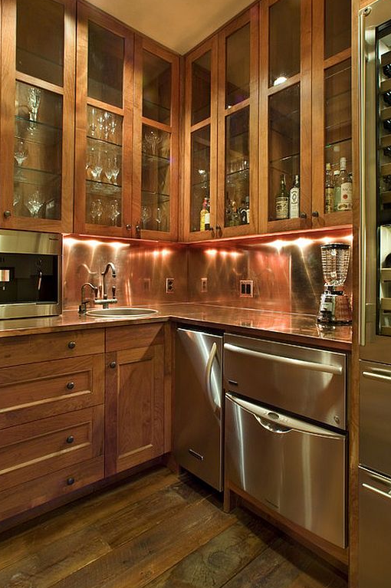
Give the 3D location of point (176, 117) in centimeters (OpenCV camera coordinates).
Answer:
(-13, -126, 250)

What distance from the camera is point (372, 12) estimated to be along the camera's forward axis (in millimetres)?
1087

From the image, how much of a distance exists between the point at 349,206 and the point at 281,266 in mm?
683

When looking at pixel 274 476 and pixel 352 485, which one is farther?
pixel 274 476

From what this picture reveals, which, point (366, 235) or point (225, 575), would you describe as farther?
point (225, 575)

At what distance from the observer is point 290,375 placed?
1.41 m

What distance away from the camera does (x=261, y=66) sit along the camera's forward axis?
1934mm

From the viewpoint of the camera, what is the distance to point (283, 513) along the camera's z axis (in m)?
1.47

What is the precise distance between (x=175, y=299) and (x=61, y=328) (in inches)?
49.0

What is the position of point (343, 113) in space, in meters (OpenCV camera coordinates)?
(0.72, -0.87, 1.65)

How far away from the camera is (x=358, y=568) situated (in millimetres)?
1231

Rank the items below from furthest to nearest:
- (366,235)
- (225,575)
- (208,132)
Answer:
(208,132)
(225,575)
(366,235)

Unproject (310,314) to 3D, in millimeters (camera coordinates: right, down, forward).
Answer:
(684, 116, 2081)

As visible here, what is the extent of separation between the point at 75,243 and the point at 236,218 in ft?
3.46

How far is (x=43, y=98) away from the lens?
1.99 meters

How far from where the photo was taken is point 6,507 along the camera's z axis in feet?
5.33

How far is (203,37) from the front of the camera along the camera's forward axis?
2.31m

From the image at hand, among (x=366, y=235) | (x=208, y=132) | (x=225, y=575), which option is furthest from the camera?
(x=208, y=132)

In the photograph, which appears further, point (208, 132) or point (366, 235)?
point (208, 132)

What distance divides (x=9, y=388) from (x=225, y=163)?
1690 mm

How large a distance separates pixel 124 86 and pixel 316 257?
161 centimetres

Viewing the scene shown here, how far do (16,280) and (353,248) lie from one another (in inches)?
65.5

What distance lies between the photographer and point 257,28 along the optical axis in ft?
6.41
